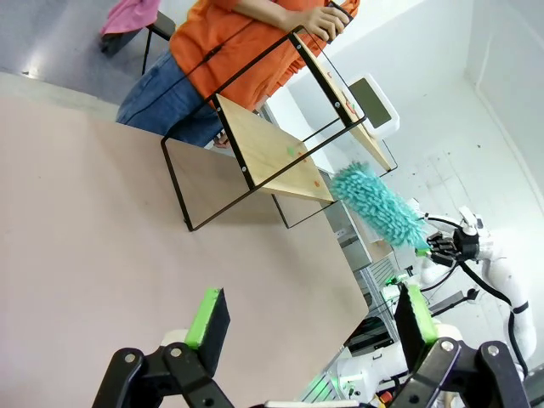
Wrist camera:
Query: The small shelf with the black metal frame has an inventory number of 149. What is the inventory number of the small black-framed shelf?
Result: It is 149.
Query: Tell me the distance from the camera to point x=25, y=172.
Result: around 31.6 cm
Query: What's the range from the camera to the brown tabletop at x=102, y=213?
Result: around 40.5 cm
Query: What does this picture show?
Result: A robot gripper's view of a table with a black-framed wooden shelf on it, a fluffy duster held by another robot arm, and a person standing behind.
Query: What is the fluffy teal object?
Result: It is a duster.
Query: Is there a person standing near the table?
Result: Yes, a person is standing by the table.
Query: Give the depth of point x=51, y=198 relative to the camera.
Result: around 33.9 cm
